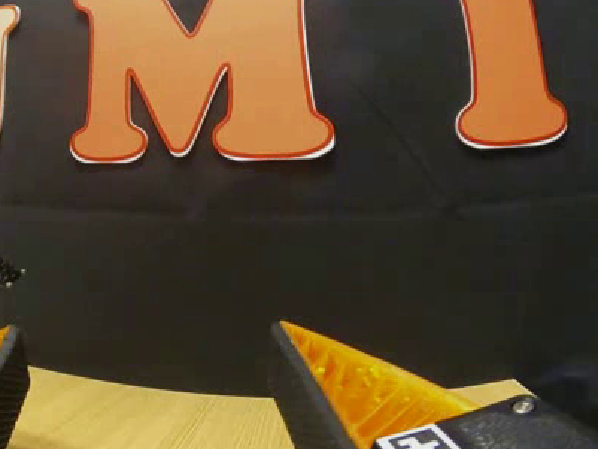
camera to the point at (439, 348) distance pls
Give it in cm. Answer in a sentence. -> Measured from the camera, the point at (439, 348) is 58.3 centimetres away.
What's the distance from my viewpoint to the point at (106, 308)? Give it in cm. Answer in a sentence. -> The range from the camera to the point at (106, 308) is 64.1 centimetres.
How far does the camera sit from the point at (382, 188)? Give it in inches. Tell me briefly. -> The point at (382, 188) sits 22.6 inches from the camera.
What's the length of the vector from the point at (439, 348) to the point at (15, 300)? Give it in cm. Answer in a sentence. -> A straight line from the point at (439, 348) to the point at (15, 300) would be 62.6 centimetres long.
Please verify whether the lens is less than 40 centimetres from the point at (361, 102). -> nope
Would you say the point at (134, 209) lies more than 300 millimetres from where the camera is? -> yep
